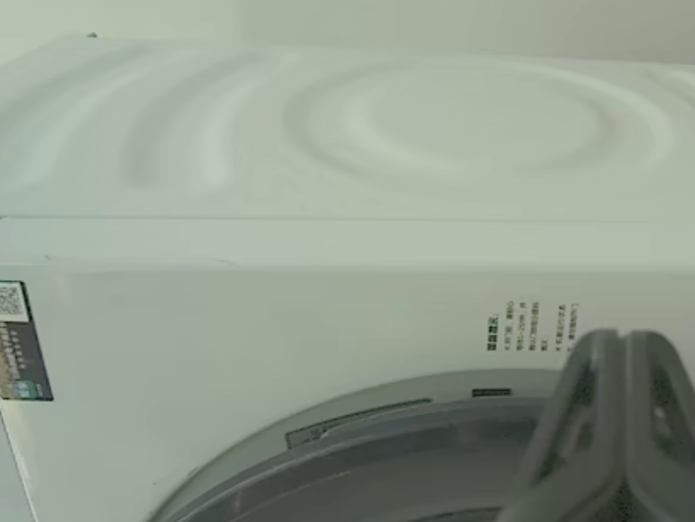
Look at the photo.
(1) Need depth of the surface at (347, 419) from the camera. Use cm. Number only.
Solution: 34.5
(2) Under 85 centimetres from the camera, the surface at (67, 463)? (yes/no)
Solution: yes
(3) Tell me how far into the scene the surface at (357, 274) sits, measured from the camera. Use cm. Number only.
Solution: 33.2
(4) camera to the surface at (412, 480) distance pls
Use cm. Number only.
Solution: 33.4
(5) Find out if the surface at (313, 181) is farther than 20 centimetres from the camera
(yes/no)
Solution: yes
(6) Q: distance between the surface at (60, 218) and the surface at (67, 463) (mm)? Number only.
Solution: 106
